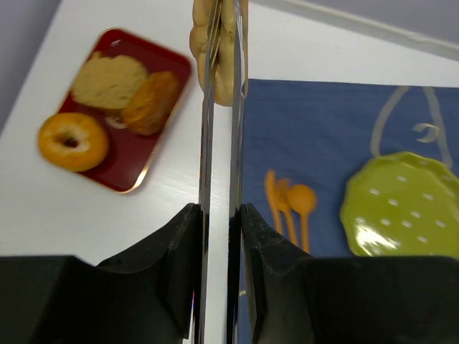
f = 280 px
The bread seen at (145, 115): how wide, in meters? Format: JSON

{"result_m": 0.05}

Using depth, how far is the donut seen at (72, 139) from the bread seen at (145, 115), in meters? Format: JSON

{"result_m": 0.12}

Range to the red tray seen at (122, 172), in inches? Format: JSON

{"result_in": 17}

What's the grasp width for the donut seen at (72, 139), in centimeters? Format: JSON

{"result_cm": 10}

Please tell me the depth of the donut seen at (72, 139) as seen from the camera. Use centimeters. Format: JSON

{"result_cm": 40}

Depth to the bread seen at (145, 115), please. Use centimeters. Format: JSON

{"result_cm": 39}

